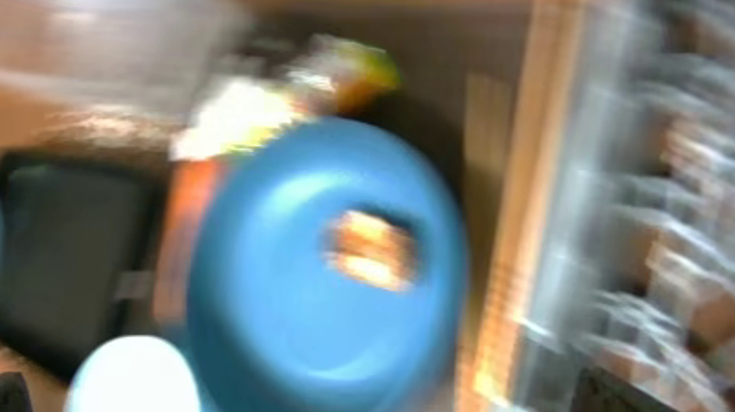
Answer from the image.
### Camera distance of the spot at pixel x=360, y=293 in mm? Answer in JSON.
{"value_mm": 384}

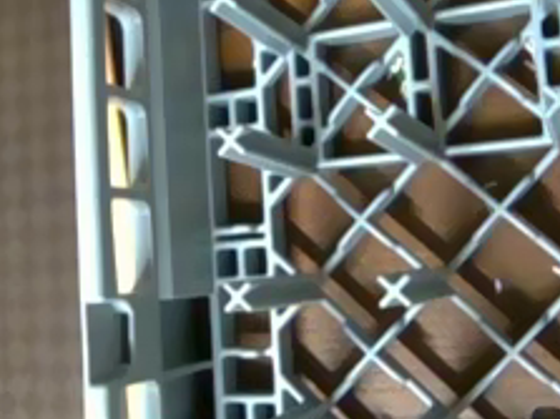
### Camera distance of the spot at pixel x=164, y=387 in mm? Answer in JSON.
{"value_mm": 323}

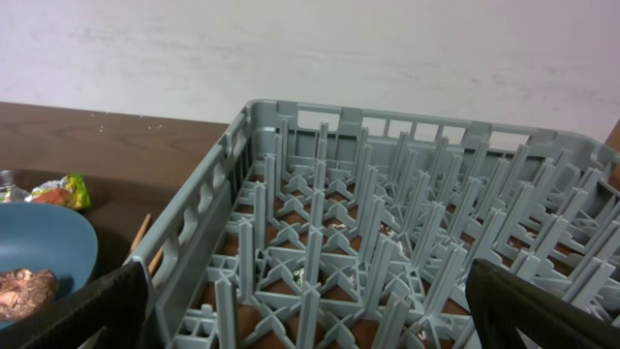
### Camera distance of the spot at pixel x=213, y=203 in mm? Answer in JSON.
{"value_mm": 303}

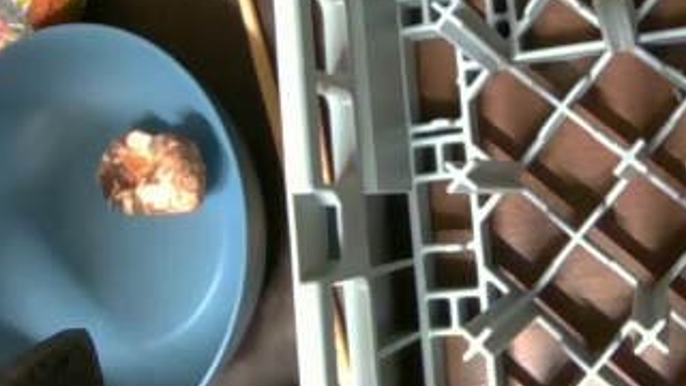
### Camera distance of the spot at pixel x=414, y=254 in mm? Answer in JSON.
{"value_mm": 306}

